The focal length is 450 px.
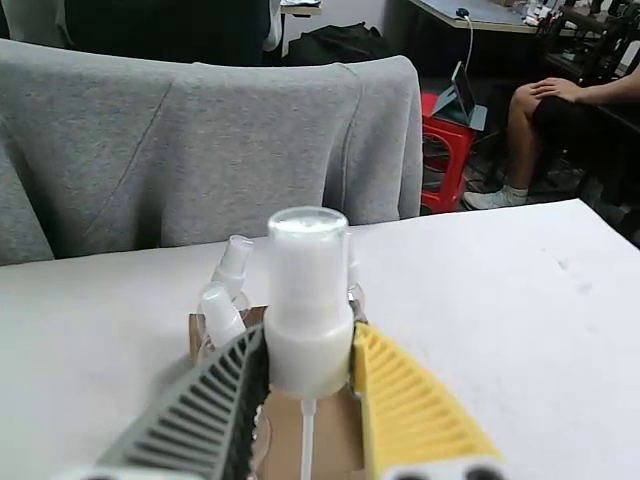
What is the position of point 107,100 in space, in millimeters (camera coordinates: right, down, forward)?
(-180, -119, 383)

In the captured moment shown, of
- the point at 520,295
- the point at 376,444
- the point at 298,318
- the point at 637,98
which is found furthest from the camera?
the point at 637,98

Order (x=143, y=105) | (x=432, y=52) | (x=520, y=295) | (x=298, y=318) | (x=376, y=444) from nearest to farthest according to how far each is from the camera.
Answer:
(x=376, y=444), (x=298, y=318), (x=143, y=105), (x=520, y=295), (x=432, y=52)

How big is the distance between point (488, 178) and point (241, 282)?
1930 millimetres

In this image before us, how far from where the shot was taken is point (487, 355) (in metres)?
0.446

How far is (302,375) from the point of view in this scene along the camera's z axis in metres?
0.113

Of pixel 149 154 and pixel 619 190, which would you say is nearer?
pixel 149 154

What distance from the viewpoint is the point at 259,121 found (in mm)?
429

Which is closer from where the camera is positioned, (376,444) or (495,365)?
(376,444)

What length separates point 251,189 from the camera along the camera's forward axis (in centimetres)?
47.8

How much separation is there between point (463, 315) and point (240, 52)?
0.540 meters

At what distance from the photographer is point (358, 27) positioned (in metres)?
1.636

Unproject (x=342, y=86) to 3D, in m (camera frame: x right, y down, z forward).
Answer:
(0.021, -0.150, 0.438)

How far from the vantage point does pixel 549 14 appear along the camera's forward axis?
1708 mm

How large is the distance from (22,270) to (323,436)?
33.8cm

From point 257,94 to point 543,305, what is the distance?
0.383 meters

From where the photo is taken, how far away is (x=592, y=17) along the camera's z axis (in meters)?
1.605

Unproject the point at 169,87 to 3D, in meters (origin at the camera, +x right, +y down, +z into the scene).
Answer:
(-0.129, -0.131, 0.386)

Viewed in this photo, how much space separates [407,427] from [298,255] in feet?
0.140

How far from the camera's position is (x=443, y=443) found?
0.082 m

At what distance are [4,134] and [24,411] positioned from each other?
232 mm

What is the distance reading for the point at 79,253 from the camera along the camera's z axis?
490 millimetres

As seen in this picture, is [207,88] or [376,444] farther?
[207,88]
